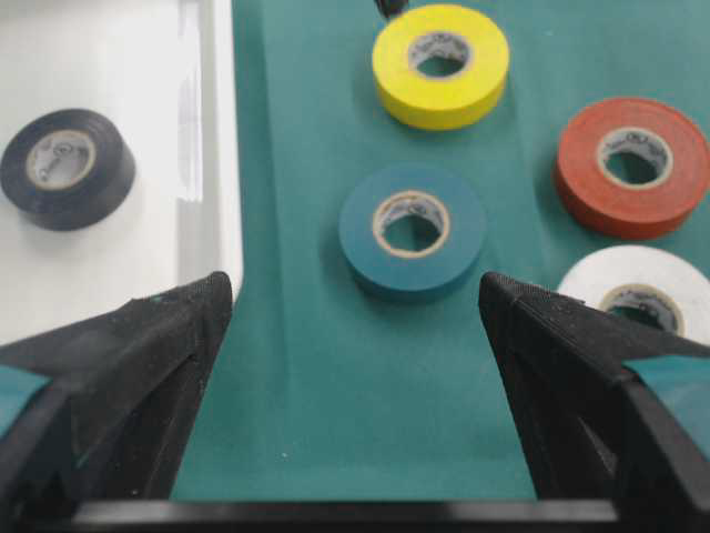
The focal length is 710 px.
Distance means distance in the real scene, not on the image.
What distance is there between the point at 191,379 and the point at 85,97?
1.069ft

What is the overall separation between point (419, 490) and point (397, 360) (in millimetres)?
59

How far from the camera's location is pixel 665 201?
33.6 centimetres

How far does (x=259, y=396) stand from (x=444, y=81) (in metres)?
0.192

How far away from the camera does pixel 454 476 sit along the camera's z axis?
1.007ft

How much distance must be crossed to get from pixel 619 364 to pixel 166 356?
0.075 meters

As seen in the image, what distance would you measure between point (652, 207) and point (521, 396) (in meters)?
0.232

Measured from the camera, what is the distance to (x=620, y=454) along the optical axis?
97mm

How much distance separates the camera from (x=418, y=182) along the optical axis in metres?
0.354

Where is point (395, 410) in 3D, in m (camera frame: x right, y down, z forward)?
(0.023, 0.068, 0.322)

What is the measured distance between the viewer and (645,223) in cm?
33.3

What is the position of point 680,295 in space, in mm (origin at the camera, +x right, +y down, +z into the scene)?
(150, 16, 314)

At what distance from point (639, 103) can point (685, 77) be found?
2.04 inches

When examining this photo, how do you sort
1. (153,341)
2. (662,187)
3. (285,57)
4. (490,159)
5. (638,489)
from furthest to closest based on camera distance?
(285,57)
(490,159)
(662,187)
(153,341)
(638,489)

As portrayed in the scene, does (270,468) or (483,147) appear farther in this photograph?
(483,147)

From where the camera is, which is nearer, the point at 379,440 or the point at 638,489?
the point at 638,489

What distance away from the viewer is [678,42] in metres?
0.401

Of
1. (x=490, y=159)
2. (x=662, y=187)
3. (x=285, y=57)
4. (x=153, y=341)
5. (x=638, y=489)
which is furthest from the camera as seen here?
(x=285, y=57)

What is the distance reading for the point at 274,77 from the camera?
41.4 centimetres

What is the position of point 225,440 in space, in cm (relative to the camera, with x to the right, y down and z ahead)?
(-5.5, 8.2, 32.3)

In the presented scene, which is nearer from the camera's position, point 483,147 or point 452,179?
point 452,179

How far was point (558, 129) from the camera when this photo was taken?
38.2 centimetres

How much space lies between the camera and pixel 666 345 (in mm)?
109
